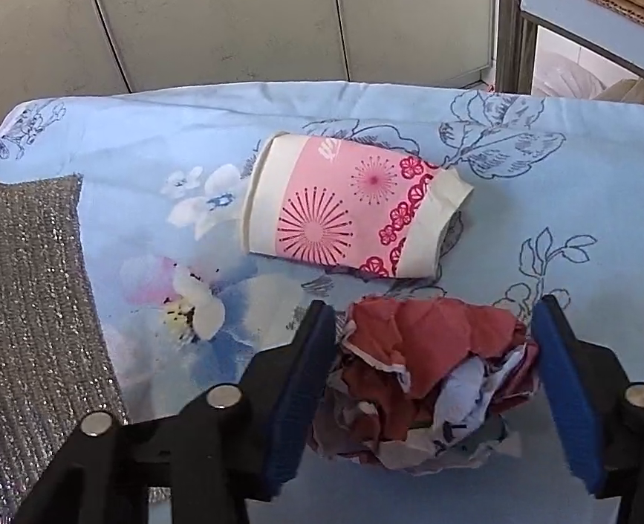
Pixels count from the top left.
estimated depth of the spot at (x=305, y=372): 9.9 centimetres
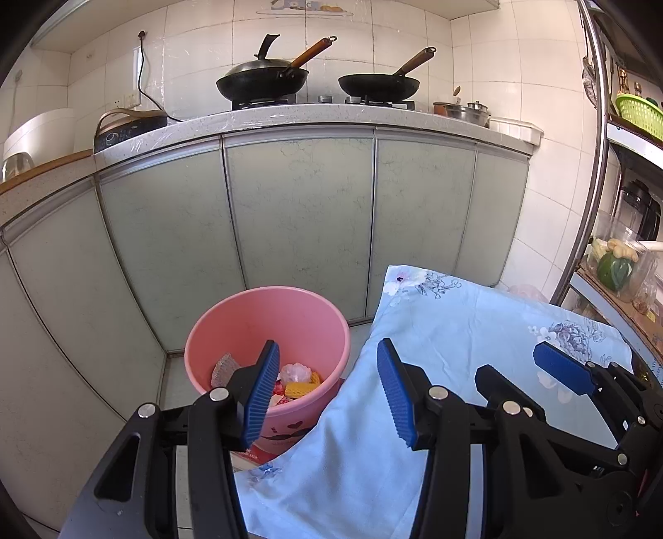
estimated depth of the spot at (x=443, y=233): 84.5 centimetres
